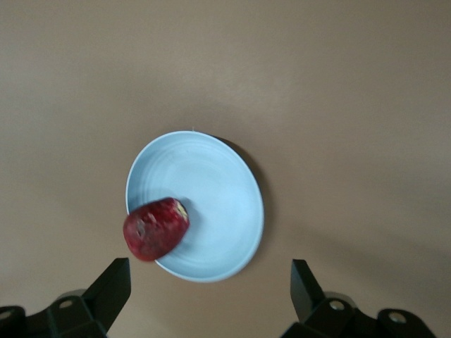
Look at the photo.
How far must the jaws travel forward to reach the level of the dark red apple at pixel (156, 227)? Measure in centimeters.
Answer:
16.6cm forward.
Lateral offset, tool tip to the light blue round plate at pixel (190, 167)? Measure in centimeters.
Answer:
Estimate: 4.0cm left.
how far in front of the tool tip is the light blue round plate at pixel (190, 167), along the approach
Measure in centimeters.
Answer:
Approximately 20.9cm.
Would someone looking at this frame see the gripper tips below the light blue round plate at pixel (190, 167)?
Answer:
Yes.
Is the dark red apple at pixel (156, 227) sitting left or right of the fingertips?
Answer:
The answer is left.
